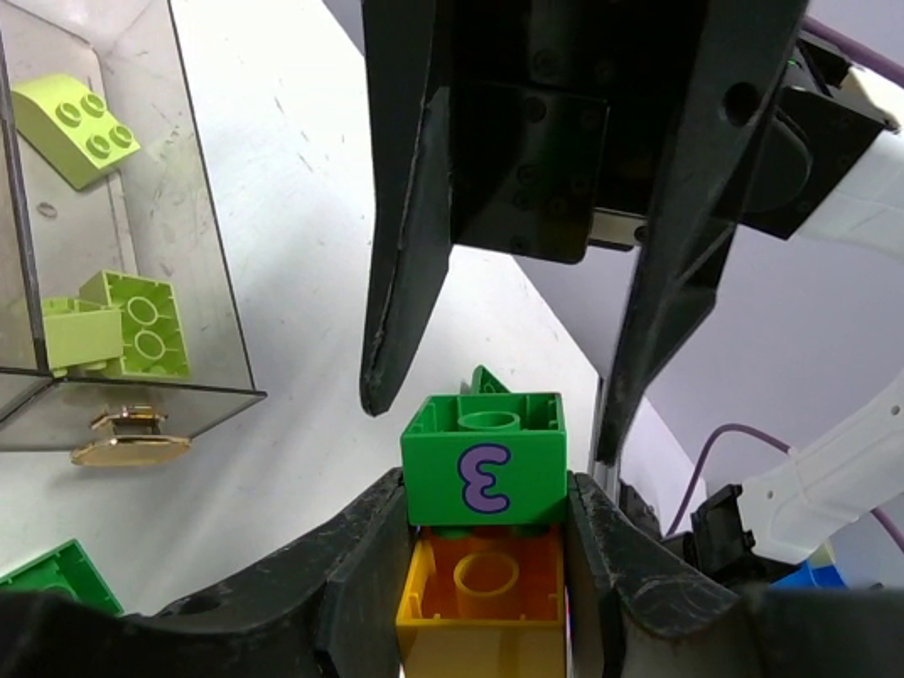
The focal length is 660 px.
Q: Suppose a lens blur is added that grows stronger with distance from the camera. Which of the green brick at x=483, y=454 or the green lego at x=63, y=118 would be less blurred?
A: the green brick
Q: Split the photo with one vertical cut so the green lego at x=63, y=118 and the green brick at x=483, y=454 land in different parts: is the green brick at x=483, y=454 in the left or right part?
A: right
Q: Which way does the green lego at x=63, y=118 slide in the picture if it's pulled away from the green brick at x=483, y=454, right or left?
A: left
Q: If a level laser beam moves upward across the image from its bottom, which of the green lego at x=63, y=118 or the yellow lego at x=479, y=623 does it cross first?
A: the yellow lego
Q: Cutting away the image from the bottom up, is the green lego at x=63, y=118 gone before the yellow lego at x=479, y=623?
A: no
